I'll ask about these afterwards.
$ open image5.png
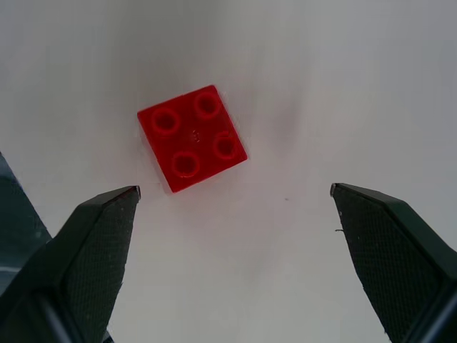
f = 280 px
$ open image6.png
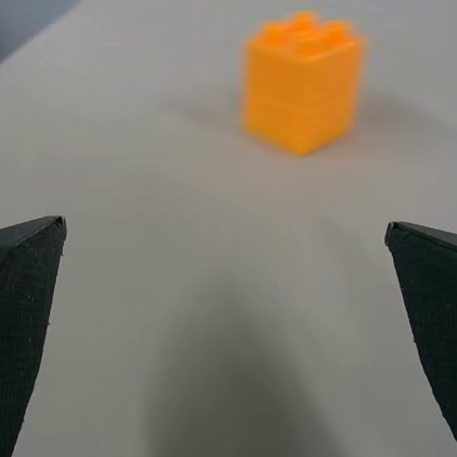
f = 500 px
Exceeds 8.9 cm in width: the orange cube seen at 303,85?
No
